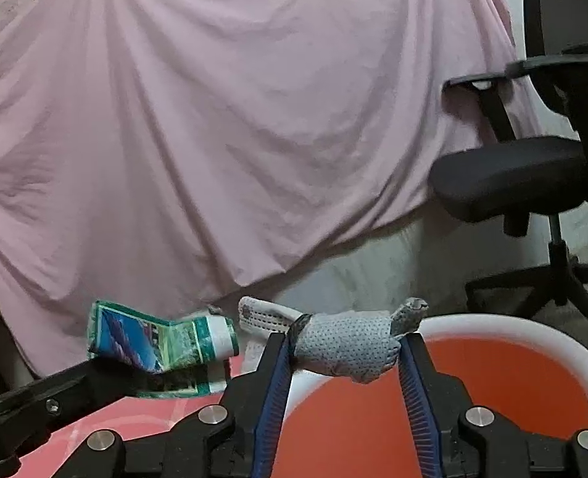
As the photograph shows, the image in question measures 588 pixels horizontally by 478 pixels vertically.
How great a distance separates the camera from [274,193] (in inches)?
39.01

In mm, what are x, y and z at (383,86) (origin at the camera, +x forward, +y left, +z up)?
(945, -233, 414)

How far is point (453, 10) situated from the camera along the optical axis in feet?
2.948

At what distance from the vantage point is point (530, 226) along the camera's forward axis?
3.506 ft

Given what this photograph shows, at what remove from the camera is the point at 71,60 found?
2.862ft

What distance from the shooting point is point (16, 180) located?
36.23 inches

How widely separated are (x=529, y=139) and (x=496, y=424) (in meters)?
1.020

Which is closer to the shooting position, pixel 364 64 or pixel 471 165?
pixel 471 165

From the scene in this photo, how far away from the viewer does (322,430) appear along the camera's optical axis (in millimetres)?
311

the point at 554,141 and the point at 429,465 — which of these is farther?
the point at 554,141

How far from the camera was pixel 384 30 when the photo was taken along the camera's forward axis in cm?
90.8

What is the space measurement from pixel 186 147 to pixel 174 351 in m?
0.862

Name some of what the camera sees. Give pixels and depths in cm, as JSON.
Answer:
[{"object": "pink sheet", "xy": [218, 112], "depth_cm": 92.9}, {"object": "bin", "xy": [558, 345], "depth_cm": 23.7}]

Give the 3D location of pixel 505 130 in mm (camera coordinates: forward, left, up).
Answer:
(933, -597, 316)

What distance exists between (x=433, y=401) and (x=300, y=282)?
100.1cm

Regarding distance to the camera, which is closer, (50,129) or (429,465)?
(429,465)

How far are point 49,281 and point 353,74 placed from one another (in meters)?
1.058

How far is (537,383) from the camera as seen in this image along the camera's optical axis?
0.830 ft
